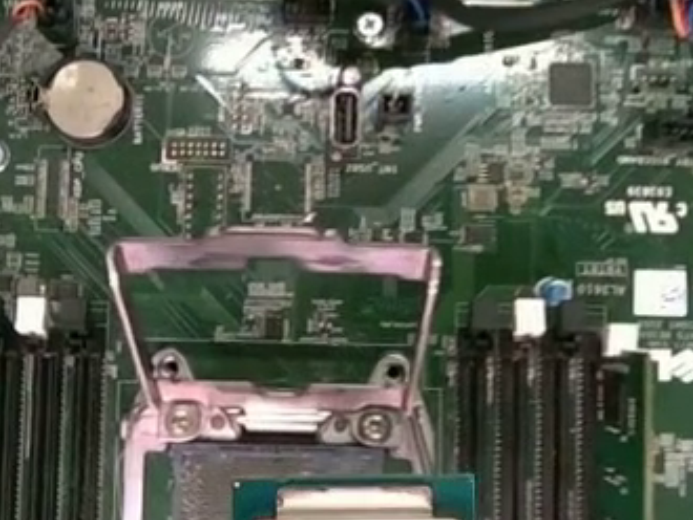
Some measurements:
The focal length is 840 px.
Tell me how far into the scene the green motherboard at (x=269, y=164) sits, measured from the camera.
About 21.2 centimetres
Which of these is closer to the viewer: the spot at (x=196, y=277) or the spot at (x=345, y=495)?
The spot at (x=345, y=495)
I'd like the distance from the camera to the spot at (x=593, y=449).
About 20.3 centimetres
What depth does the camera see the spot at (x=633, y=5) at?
About 21.8 centimetres
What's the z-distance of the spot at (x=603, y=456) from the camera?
About 19.8 centimetres
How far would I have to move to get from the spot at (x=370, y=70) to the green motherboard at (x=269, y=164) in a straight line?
About 3.6 centimetres
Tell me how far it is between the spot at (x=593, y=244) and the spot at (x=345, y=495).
About 9.8 centimetres
